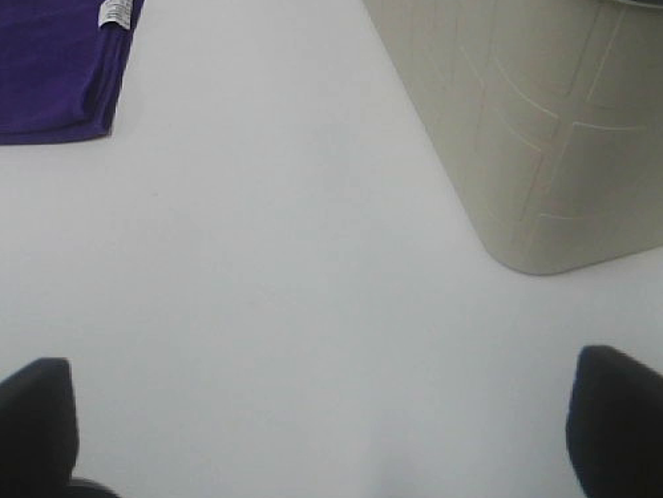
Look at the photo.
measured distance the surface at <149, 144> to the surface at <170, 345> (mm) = 146
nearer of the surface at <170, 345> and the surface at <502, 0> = surface at <502, 0>
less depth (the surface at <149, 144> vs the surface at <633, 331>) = surface at <633, 331>
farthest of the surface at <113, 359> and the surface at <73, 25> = surface at <73, 25>
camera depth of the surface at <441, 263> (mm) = 384
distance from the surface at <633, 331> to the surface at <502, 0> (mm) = 200
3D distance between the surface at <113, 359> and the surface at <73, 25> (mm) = 269
